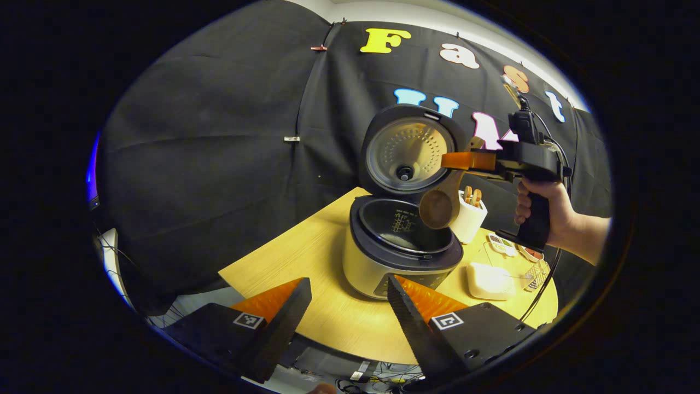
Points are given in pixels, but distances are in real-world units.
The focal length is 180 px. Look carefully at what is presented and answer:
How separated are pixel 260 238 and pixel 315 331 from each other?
31.54 inches

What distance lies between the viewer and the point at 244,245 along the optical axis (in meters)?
0.772

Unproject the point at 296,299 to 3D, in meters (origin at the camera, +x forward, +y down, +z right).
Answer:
(0.102, 0.079, -0.038)

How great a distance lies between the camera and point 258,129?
65.0cm

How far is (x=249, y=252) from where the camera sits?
813 millimetres

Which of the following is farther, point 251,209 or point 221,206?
point 251,209

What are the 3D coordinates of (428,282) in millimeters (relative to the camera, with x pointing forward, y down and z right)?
(245, 158, 134)

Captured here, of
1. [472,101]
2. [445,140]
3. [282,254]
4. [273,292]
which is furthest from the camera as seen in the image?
[472,101]

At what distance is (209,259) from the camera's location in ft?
1.884

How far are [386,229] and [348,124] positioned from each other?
0.669m

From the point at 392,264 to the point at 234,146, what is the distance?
28.75 inches

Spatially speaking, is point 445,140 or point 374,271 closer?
point 374,271

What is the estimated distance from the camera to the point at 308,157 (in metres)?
0.933

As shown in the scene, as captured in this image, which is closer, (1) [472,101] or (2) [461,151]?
(2) [461,151]

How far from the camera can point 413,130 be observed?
0.320 m

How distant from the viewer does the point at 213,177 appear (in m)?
0.533

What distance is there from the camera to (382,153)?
371 mm

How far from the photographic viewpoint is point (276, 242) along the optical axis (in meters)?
0.424

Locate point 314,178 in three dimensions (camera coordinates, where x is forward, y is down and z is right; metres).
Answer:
(0.975, -0.147, -0.203)

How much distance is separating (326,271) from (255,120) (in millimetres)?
728

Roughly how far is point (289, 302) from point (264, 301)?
0.017 meters

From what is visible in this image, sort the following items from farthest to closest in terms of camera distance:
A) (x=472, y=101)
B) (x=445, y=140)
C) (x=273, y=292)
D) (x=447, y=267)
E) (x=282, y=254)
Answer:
(x=472, y=101)
(x=282, y=254)
(x=445, y=140)
(x=447, y=267)
(x=273, y=292)

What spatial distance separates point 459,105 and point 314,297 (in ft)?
3.371
